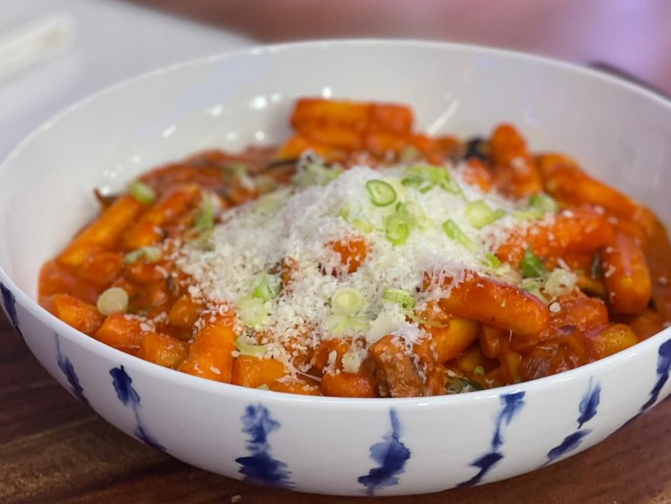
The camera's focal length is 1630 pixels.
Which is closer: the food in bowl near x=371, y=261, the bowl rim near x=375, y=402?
The bowl rim

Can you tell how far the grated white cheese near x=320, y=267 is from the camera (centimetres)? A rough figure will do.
48 cm

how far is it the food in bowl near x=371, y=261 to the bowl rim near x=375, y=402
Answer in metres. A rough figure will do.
0.08 m

